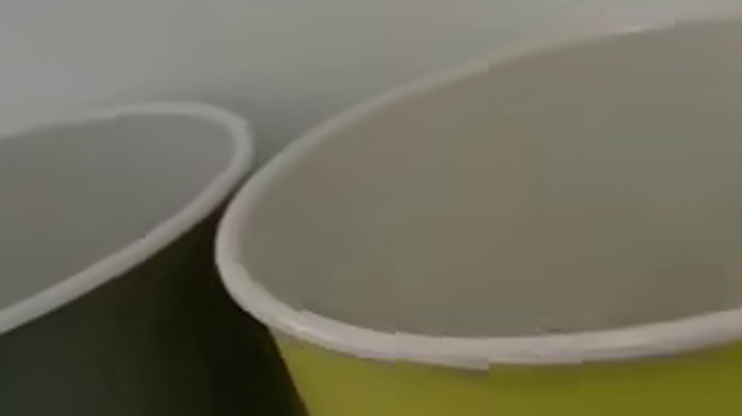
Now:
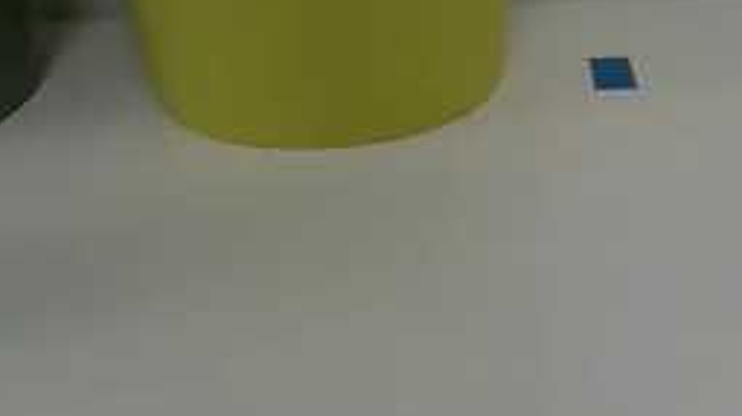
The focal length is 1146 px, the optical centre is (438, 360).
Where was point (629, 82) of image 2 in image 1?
out of view
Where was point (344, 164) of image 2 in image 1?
out of view
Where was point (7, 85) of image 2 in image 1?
out of view
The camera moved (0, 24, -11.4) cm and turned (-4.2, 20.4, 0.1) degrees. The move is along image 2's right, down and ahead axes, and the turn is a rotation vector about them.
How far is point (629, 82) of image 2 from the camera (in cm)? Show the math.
Same point in image 1: out of view, so can't triangulate
Estimated depth ≈ 50.9 cm
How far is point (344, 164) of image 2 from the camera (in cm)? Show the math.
Same point in image 1: out of view, so can't triangulate
Estimated depth ≈ 45.2 cm
